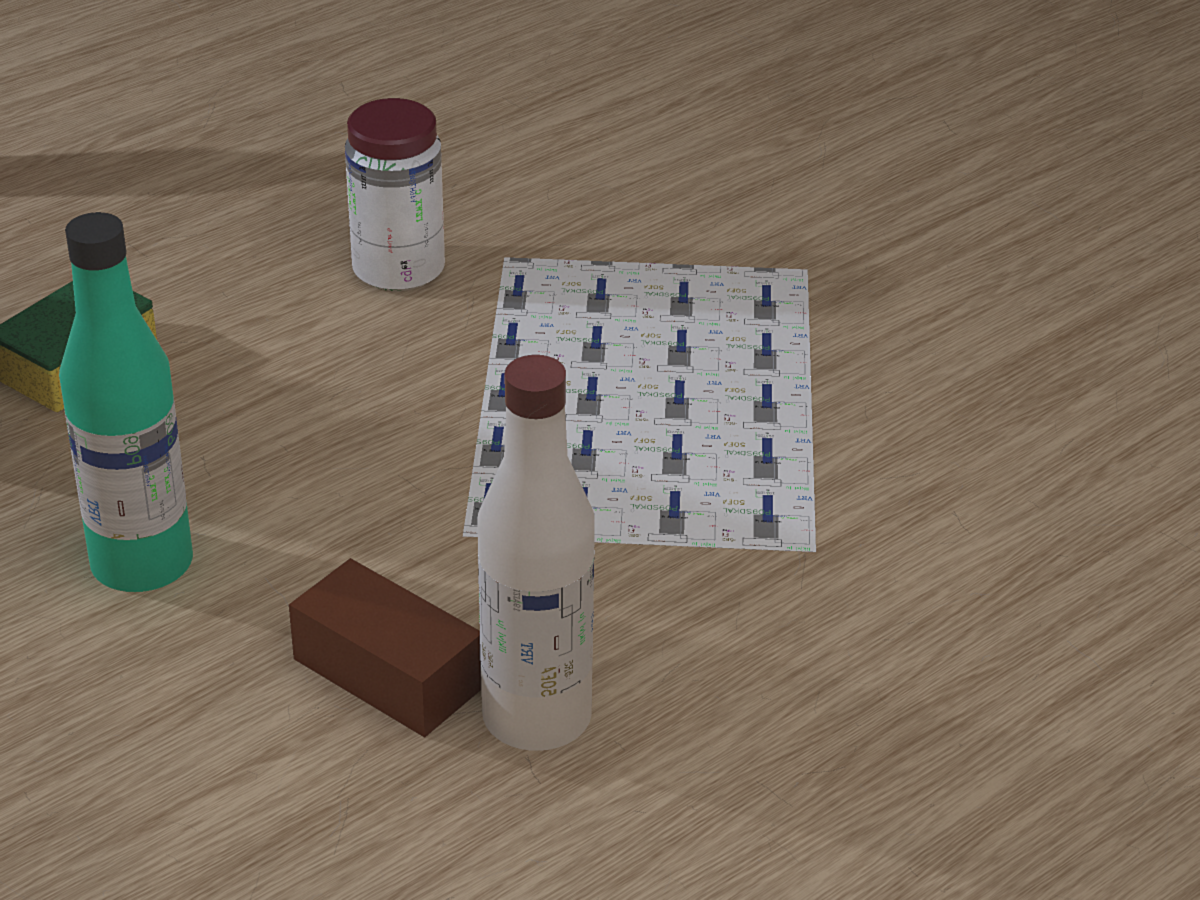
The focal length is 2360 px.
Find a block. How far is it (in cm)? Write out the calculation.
Pixel: (386, 646)
Endpoints: (302, 594), (473, 696)
Span in the image = sqrt((473 - 302)^2 + (696 - 594)^2) = 199 px
Real span: about 11.0 cm
Distance = focal length * real span / span in the image = 2360 * 11.0 / 199 = 130.5 cm
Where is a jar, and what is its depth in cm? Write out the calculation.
Pixel: (395, 194)
Endpoints: (391, 98), (397, 290)
Span in the image = sqrt((397 - 391)^2 + (290 - 98)^2) = 192 px
Real span: about 12.8 cm
Distance = focal length * real span / span in the image = 2360 * 12.8 / 192 = 157.3 cm
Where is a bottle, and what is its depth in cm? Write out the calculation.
Pixel: (121, 420)
Endpoints: (64, 409), (172, 394)
Span in the image = sqrt((172 - 64)^2 + (409 - 394)^2) = 109 px
Real span: about 5.9 cm
Distance = focal length * real span / span in the image = 2360 * 5.9 / 109 = 127.7 cm
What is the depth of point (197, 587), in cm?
136.7
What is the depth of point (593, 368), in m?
1.538
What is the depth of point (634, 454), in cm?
146.8
